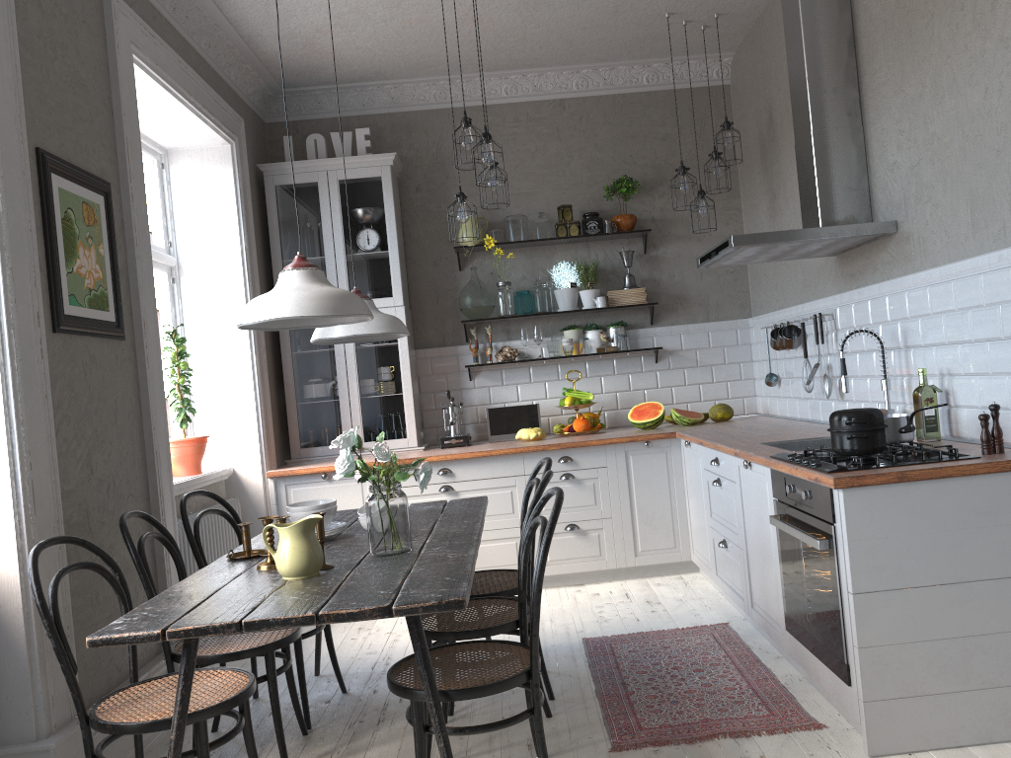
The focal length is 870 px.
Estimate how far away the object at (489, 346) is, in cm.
586.9
